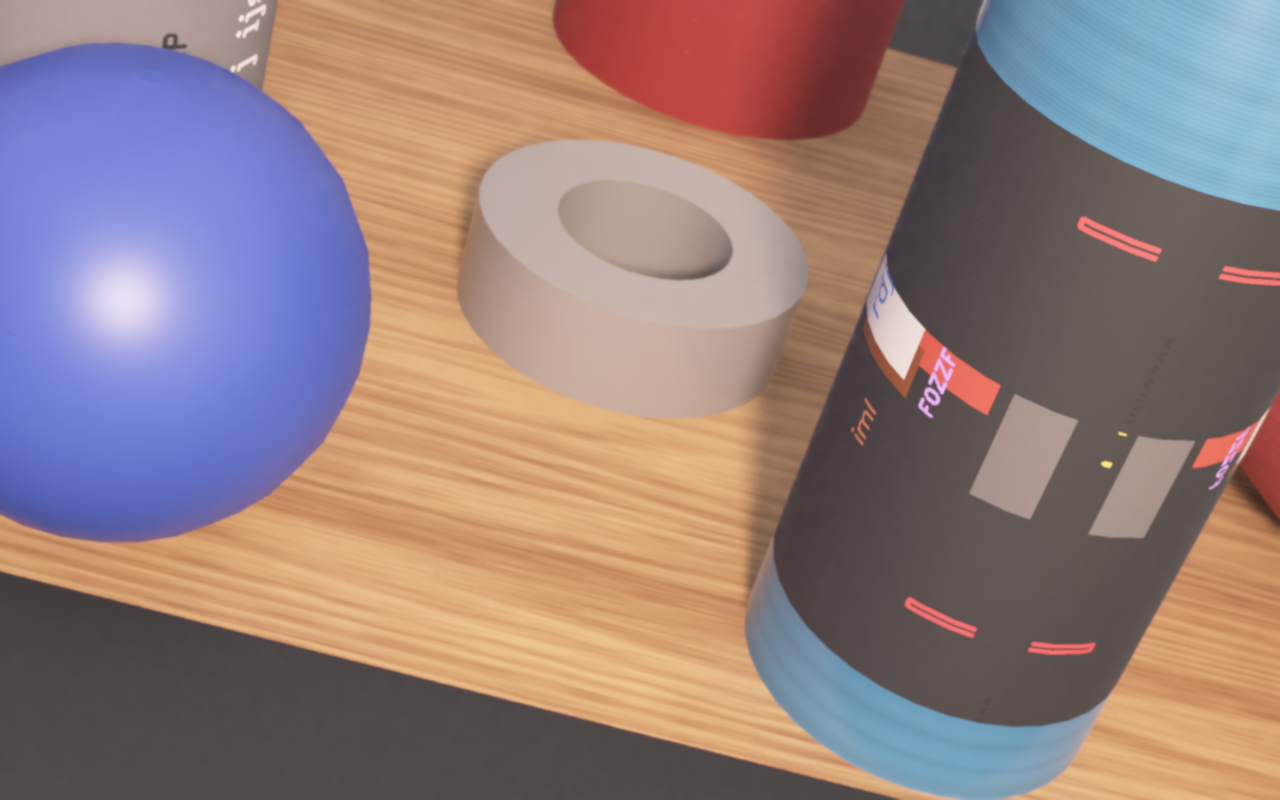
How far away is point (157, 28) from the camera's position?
0.291 m

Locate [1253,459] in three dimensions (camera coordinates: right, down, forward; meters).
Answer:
(0.103, 0.010, 0.334)

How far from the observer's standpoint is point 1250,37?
0.706ft

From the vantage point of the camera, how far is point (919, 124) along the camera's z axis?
462mm

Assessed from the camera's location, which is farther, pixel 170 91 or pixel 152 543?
pixel 152 543

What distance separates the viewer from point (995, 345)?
243mm

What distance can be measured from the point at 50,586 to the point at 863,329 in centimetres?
11.5

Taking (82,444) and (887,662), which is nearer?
(82,444)

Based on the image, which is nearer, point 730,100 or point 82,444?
point 82,444

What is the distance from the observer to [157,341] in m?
0.238

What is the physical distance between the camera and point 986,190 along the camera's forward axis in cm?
23.9

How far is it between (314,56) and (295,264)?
172 millimetres

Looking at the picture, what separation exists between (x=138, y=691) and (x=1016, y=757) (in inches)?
4.73

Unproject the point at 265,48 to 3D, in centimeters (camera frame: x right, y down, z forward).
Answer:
(-5.9, -5.6, 31.4)

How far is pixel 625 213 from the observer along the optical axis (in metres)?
0.366

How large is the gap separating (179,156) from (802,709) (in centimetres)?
11.6

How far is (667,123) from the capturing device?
428 mm

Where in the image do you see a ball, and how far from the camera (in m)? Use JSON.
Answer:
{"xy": [164, 293], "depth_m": 0.237}
